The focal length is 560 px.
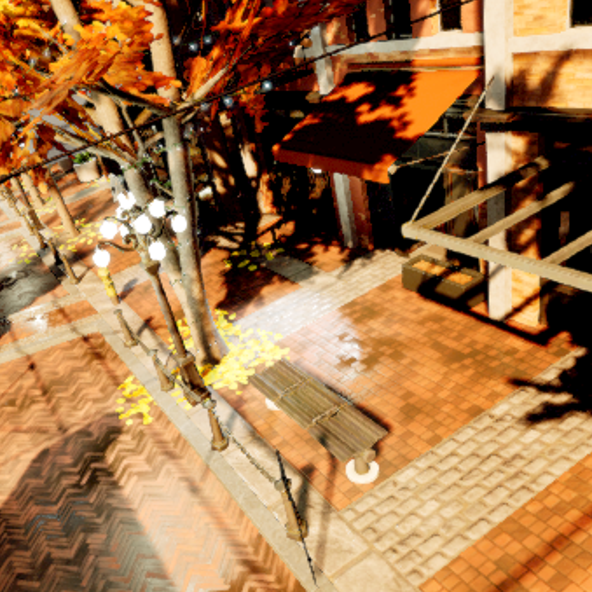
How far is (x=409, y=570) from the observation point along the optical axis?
6.09 meters

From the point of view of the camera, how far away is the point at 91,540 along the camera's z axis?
722cm

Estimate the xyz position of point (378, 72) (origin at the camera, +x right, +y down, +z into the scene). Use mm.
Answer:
(1366, -3890, 10321)

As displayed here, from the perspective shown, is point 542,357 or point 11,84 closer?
point 11,84

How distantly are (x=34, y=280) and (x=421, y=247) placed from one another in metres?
11.0

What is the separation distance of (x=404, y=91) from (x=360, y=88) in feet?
3.65

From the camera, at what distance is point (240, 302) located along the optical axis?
11951 mm

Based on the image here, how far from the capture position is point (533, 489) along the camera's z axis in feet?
22.2

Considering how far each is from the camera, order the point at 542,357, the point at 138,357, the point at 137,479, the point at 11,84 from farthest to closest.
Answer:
the point at 138,357
the point at 542,357
the point at 137,479
the point at 11,84

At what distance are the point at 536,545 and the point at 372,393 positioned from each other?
3099 mm

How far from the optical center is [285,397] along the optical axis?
808cm

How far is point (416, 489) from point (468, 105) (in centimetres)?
551

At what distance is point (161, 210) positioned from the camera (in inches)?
309

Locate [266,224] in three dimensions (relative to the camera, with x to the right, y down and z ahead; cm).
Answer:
(-88, -193, 1547)

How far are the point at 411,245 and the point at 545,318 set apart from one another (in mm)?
3812

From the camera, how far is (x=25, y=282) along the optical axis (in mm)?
15871

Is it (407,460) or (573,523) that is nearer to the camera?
(573,523)

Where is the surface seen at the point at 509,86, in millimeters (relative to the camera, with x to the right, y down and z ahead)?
(2712, -2706, 7904)

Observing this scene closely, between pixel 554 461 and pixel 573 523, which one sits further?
pixel 554 461

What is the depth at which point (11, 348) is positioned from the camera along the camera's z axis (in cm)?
1216

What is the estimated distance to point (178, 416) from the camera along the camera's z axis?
29.4ft

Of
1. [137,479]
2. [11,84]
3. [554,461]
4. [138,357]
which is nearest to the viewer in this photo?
[11,84]

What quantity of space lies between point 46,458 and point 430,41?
29.8 feet
